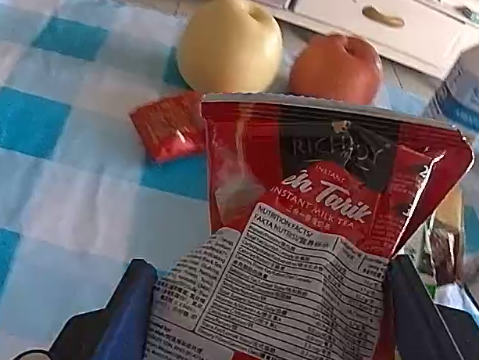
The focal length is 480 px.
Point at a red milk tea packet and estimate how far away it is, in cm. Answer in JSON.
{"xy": [269, 340], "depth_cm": 9.7}
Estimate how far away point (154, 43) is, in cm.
39.9
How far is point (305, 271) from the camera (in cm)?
10.6
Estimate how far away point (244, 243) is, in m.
0.11
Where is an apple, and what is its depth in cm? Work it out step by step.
Pixel: (230, 47)
Endpoints: (178, 43), (282, 43)
Size in the image = 282 - 178 = 104 px
Actual size ≈ 7.6 cm
Depth = focal length * actual size / size in the image = 480 * 7.6 / 104 = 35.1 cm
